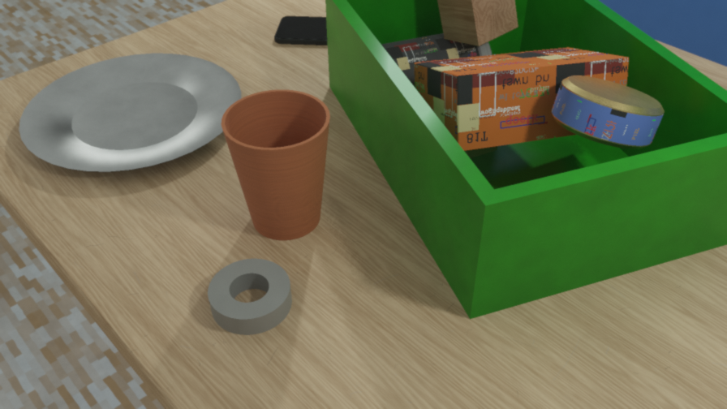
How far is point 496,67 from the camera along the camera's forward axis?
61.0 cm

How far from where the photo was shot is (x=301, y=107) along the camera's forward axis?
24.46 inches

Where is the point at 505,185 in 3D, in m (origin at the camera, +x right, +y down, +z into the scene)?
(0.139, -0.019, 0.686)

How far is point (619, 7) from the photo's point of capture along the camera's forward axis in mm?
1256

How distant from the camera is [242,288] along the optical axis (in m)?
0.584

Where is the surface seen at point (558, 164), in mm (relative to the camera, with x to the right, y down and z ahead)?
(198, -41, 710)

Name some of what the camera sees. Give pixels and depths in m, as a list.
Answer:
- can [607, 112]: 0.546 m
- box [508, 92]: 0.601 m
- cup [280, 171]: 0.569 m

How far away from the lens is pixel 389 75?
2.028 feet

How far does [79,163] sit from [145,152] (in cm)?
6.5

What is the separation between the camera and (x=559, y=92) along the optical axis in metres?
0.585

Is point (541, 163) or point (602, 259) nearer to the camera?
point (602, 259)

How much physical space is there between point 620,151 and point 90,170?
53.7 centimetres

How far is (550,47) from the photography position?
812 millimetres

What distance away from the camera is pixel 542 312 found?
1.857 ft

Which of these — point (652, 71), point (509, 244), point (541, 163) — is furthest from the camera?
point (541, 163)

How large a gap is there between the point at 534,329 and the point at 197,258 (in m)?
0.293

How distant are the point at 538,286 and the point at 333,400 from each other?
18.9 centimetres

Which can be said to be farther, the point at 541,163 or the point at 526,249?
the point at 541,163
